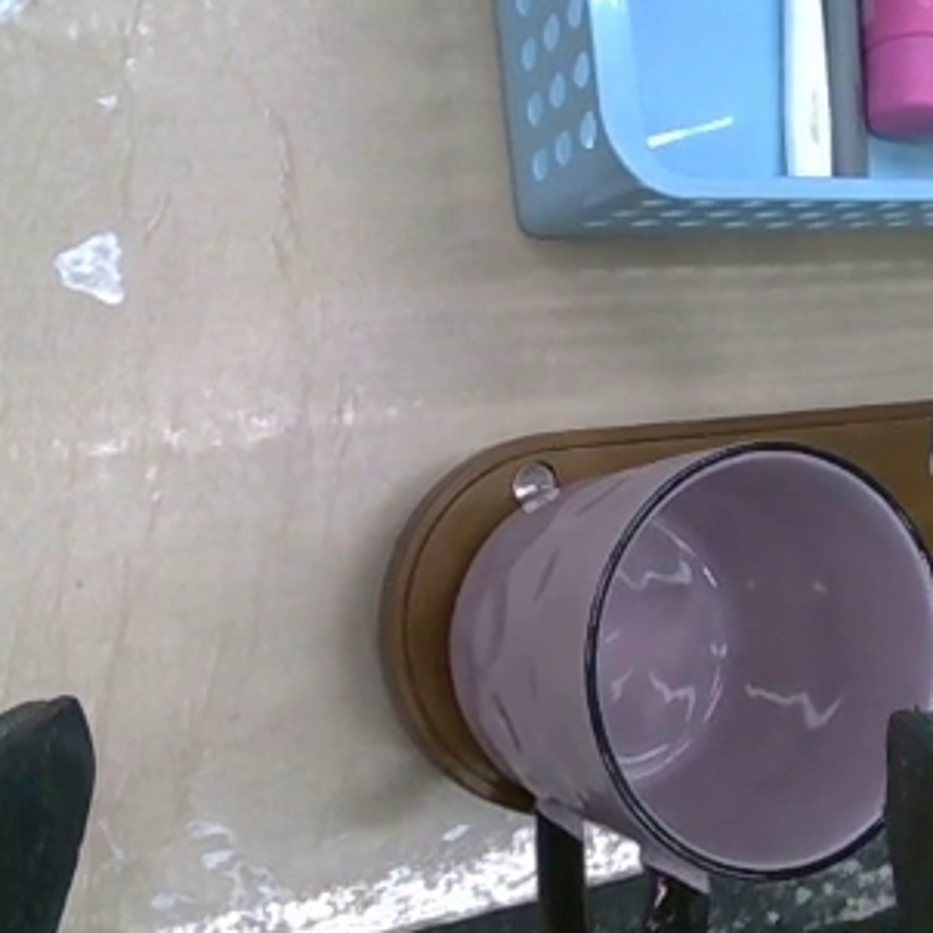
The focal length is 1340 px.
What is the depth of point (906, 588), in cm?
29.1
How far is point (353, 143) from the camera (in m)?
0.356
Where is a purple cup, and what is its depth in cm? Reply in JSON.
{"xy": [699, 628], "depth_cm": 35.0}
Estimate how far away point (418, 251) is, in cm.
36.2
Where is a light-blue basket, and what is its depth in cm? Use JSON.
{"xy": [610, 109], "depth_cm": 29.2}
